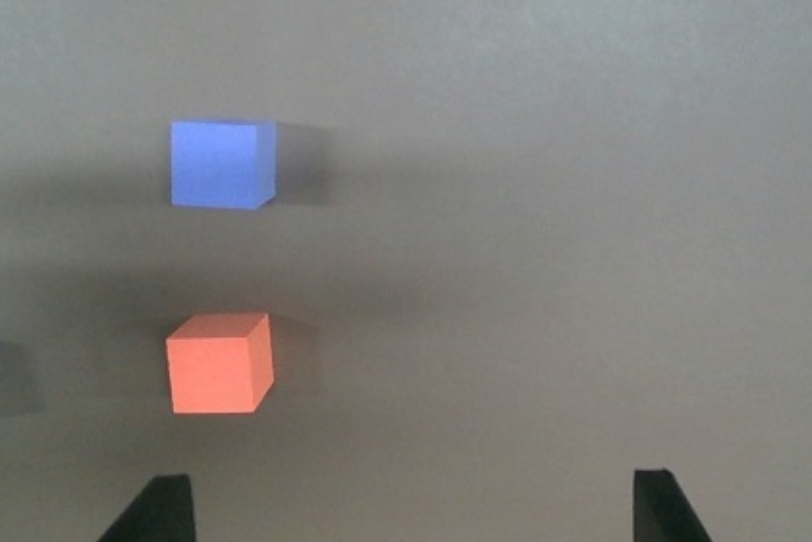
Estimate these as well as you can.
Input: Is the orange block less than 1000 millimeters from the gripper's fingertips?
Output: Yes
